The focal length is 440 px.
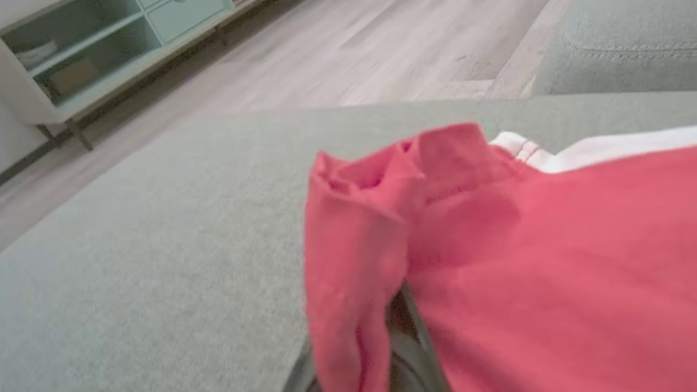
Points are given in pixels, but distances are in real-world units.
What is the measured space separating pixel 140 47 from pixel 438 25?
51.23 inches

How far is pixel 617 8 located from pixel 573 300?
40.9cm

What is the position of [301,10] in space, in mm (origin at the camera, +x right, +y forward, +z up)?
(-248, 2441, 977)

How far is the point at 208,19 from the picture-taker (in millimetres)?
2119

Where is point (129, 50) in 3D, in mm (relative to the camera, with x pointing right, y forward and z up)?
(-970, 2035, 637)

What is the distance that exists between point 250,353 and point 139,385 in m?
0.056

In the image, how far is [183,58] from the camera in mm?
2436

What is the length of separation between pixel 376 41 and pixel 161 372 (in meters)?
1.613

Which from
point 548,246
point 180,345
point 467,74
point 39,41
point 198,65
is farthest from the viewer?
point 198,65

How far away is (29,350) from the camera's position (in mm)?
246

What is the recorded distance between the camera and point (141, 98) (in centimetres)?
214.5

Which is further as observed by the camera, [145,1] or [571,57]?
[145,1]

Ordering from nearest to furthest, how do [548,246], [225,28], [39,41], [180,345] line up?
1. [548,246]
2. [180,345]
3. [39,41]
4. [225,28]

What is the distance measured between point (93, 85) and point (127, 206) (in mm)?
1778

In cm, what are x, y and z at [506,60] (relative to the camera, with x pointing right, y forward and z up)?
(42.2, 119.1, 35.7)

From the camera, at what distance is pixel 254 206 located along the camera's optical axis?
280mm

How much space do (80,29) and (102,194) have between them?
1.876 meters

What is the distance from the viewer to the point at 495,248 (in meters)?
0.150

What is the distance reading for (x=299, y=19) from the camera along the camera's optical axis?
2297mm

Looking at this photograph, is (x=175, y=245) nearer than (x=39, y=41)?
Yes

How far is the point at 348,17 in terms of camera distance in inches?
80.14

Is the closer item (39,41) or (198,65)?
(39,41)

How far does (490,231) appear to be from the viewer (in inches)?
6.03
